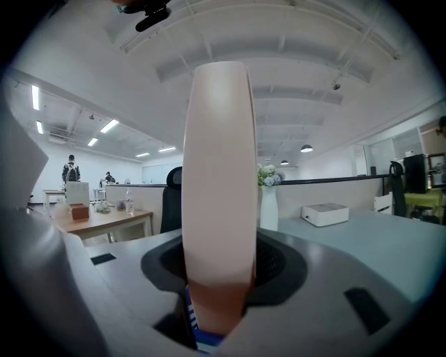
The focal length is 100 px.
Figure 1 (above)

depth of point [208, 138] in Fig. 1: 8 cm.
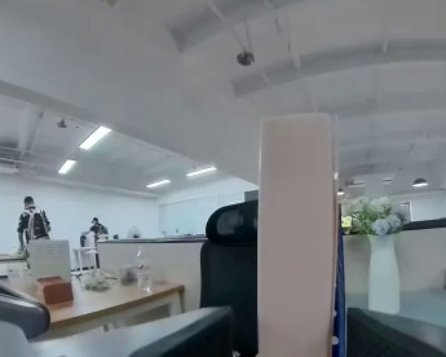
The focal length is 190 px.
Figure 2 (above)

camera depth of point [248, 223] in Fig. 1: 7 cm.
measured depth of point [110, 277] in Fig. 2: 122 cm.
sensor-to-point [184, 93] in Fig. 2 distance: 307 cm.
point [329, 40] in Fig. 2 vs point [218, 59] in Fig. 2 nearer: Point [329, 40] in Fig. 2.
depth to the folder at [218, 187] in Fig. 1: 7 cm.
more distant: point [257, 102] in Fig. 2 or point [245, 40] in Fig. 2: Point [257, 102] in Fig. 2.
